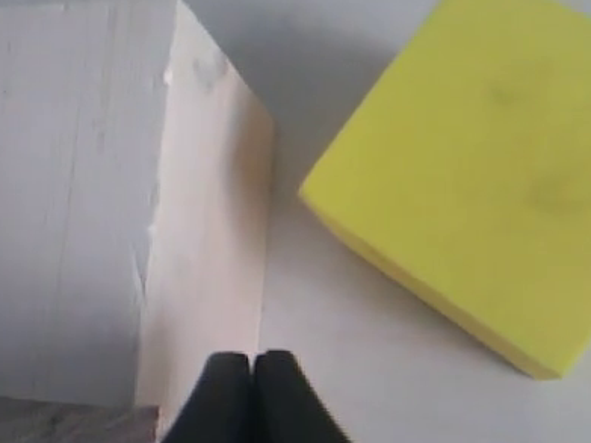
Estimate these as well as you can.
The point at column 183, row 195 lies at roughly 0.152 meters from the camera.
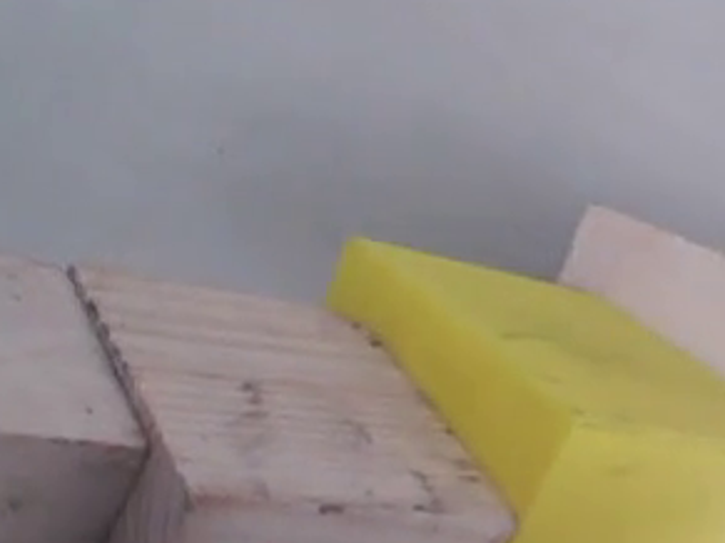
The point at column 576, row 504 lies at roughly 0.171 meters from the camera.
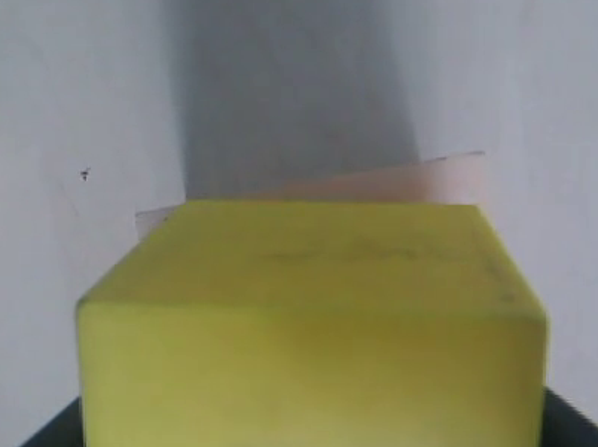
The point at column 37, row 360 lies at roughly 0.245 meters from the camera.
